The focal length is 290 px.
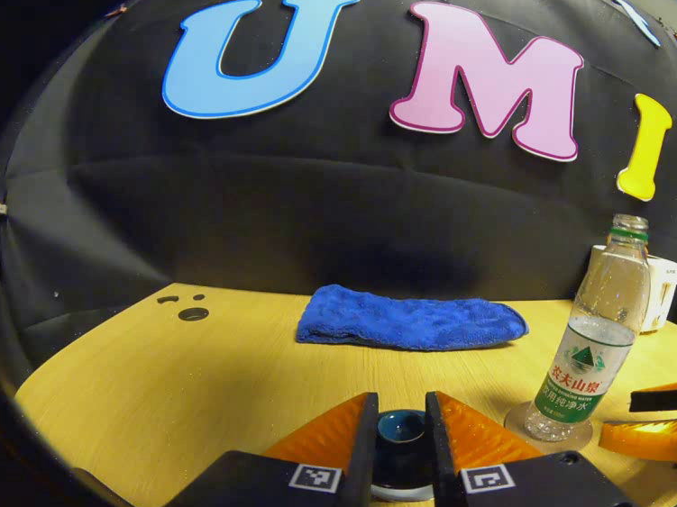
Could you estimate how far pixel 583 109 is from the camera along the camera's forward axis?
336mm

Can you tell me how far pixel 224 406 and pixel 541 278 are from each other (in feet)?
2.031

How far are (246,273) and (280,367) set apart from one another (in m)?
0.267

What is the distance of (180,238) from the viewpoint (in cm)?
50.9

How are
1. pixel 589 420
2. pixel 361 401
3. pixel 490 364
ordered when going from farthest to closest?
pixel 490 364 → pixel 589 420 → pixel 361 401

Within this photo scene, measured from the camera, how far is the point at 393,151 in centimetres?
41.8

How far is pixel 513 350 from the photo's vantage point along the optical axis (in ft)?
1.121

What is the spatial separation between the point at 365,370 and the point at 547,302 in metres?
0.487

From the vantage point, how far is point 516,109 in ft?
1.207

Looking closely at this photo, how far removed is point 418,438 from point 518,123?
1.692 ft

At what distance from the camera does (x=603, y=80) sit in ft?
0.954

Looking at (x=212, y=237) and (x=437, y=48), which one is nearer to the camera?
(x=437, y=48)

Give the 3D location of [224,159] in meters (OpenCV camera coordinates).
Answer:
(-0.192, -0.170, 0.429)

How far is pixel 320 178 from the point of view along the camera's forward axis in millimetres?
443

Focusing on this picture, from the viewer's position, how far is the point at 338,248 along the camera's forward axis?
0.502 m

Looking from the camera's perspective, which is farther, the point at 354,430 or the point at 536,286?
the point at 536,286

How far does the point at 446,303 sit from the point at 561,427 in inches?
14.16

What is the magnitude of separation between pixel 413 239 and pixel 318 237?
0.160 m

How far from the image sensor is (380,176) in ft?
1.433

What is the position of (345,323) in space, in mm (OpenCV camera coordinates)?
(8, 113, 406)

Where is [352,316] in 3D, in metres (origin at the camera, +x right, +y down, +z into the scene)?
(0.018, 0.107, 0.430)

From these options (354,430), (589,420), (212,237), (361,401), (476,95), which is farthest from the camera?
(212,237)

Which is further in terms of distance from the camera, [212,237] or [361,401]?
[212,237]
